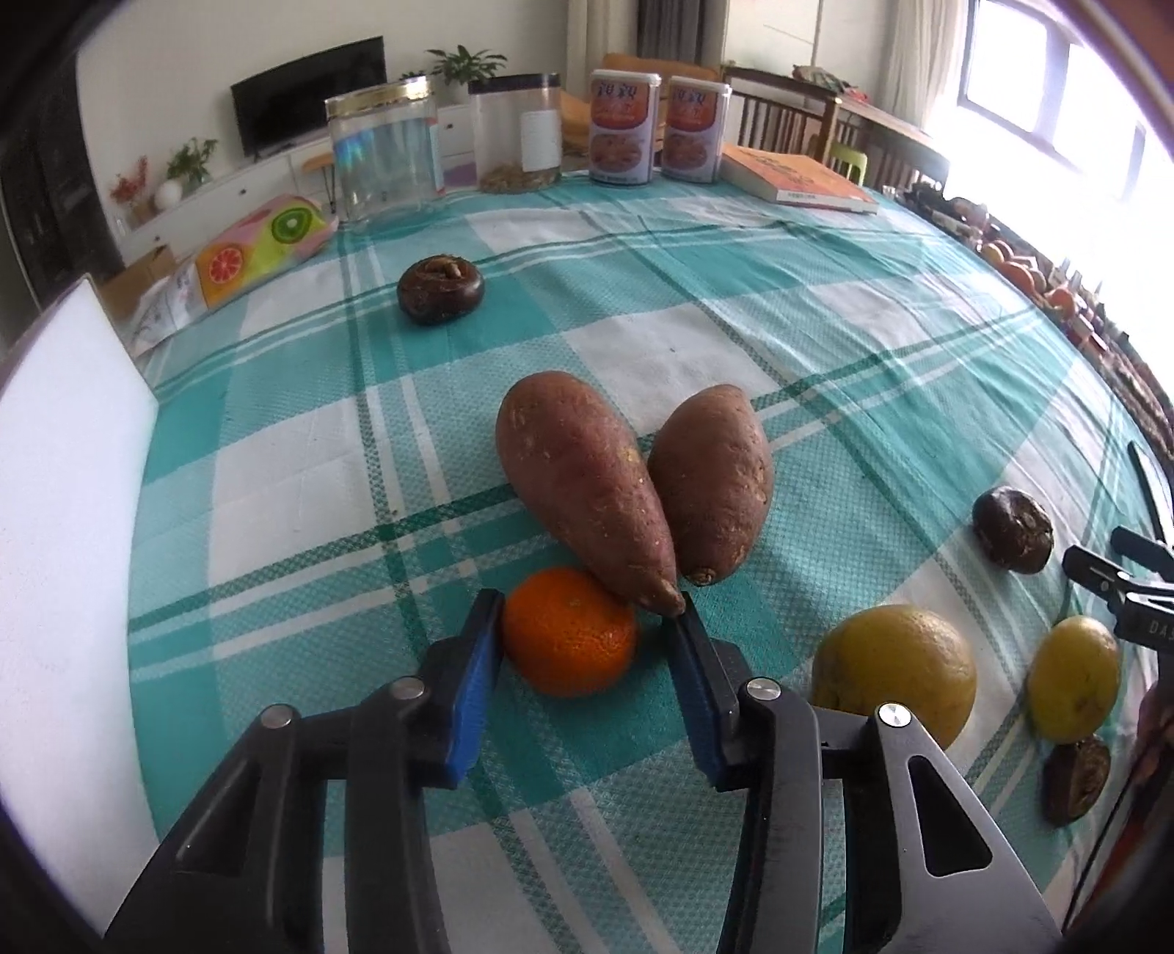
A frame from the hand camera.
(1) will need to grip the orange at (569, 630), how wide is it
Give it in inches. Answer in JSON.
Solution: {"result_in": 1.3}
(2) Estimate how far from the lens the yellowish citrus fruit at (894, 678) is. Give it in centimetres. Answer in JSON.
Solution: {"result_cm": 7.7}
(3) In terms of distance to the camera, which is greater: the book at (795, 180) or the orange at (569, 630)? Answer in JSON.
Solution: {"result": "book"}
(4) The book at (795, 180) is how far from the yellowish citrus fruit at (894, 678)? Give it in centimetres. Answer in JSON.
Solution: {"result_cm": 51.8}
